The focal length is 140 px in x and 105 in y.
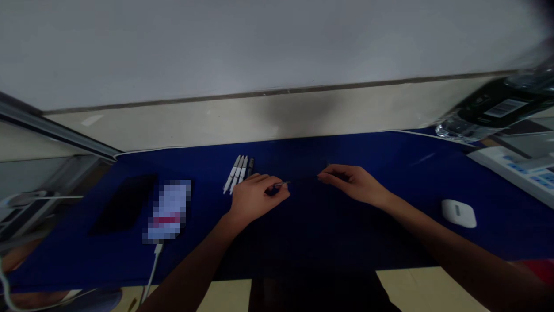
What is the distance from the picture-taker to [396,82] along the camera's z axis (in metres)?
0.29

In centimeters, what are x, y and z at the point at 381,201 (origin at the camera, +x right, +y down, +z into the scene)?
(17.5, 10.1, 22.2)

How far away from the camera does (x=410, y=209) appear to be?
0.699 ft

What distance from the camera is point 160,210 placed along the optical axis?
1.192 ft

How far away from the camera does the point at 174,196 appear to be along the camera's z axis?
36.9cm

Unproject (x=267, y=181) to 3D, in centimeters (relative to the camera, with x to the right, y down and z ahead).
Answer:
(-1.6, 6.3, 26.2)

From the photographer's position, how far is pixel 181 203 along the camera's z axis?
37.5cm

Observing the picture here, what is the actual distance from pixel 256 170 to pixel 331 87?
1.030 ft

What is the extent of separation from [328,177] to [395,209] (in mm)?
123

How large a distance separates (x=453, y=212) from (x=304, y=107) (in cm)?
41.2

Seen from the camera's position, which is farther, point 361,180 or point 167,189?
point 167,189

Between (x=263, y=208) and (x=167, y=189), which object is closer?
(x=263, y=208)

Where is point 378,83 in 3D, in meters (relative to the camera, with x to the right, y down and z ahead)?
(0.223, -0.208, 0.286)

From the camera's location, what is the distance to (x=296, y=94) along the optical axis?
308 mm

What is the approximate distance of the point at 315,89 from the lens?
29.8cm

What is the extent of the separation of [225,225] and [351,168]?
0.842 ft

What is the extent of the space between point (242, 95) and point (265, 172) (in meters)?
0.25

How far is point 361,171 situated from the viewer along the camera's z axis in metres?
0.24

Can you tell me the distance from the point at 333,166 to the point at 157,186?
1.384ft

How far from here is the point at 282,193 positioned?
10.00 inches
